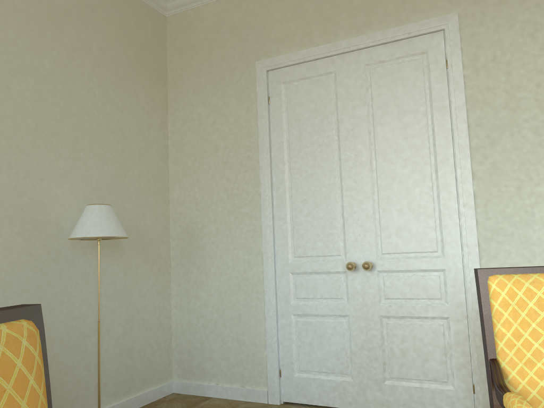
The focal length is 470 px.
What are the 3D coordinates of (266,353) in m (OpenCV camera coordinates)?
(-0.04, 1.19, 3.77)

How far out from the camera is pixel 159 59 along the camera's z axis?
439cm

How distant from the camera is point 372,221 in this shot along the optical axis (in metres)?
3.50

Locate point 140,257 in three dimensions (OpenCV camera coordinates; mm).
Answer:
(-1100, 447, 3942)

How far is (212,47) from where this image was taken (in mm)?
4273

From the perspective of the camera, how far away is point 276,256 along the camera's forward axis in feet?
12.6

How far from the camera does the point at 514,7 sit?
3.18m

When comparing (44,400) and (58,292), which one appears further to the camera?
(58,292)

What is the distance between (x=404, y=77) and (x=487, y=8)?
2.30 ft

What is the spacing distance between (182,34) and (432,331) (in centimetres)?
337

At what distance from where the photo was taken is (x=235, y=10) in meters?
4.19

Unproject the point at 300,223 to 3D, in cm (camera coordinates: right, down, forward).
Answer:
(23, 15, 376)

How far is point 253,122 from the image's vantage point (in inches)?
158

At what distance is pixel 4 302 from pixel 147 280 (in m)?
1.27

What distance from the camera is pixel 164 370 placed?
4099mm

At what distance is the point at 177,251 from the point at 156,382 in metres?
1.13

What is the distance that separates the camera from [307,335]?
12.0 feet

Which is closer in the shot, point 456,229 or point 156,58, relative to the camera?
point 456,229

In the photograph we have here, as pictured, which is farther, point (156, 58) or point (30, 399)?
point (156, 58)

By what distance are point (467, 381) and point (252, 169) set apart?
2.24 metres

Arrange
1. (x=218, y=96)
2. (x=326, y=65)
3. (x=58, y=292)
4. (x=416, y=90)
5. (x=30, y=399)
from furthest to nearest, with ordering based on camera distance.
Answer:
(x=218, y=96) → (x=326, y=65) → (x=416, y=90) → (x=58, y=292) → (x=30, y=399)

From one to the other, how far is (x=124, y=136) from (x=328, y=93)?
67.0 inches

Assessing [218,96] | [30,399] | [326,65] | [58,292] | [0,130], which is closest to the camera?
[30,399]
